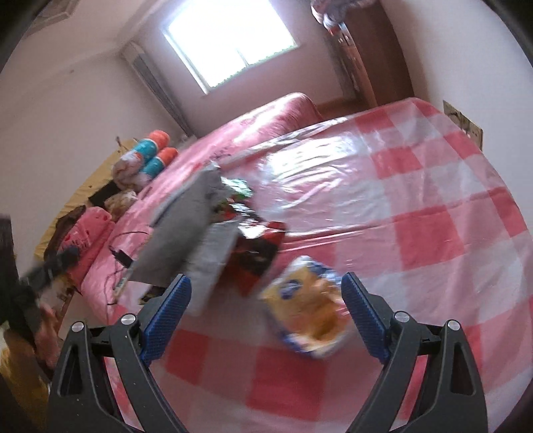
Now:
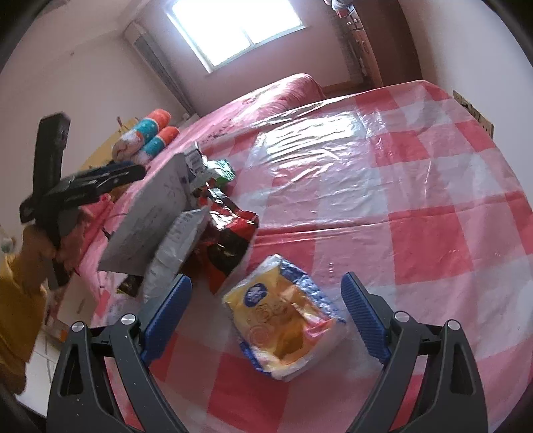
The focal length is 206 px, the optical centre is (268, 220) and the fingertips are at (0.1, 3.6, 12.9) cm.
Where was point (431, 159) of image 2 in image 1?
[424, 169]
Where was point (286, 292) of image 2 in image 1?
[316, 284]
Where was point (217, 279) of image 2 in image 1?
[248, 282]
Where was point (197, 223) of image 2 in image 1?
[232, 232]
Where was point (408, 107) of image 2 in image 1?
[402, 125]
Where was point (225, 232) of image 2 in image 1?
[256, 240]
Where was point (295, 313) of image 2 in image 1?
[326, 299]
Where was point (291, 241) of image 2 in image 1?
[314, 245]
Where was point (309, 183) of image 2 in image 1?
[322, 196]
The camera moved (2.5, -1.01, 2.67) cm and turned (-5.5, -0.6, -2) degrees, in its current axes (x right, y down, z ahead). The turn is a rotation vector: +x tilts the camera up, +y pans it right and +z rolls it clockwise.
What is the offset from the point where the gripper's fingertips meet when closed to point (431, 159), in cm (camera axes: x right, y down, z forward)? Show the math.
In image 1: (424, 169)
Lens distortion: too large to triangulate
Depth ≈ 13.8 cm
Right of the camera ≈ 14.9 cm
Down from the camera ≈ -5.6 cm
From the fingertips = (right, down, depth) - fingertips = (14.9, -5.6, 13.8) - (0.1, 3.6, 12.9) = (14.8, -9.2, 0.9) cm
Between the fingers? no
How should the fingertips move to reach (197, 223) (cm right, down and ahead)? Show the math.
In image 1: (232, 232)
Lens distortion: too large to triangulate
Depth ≈ 14.7 cm
Right of the camera ≈ -5.3 cm
Down from the camera ≈ 0.2 cm
From the fingertips = (right, down, depth) - fingertips = (-5.3, 0.2, 14.7) - (0.1, 3.6, 12.9) = (-5.4, -3.4, 1.8) cm
Between the fingers? no
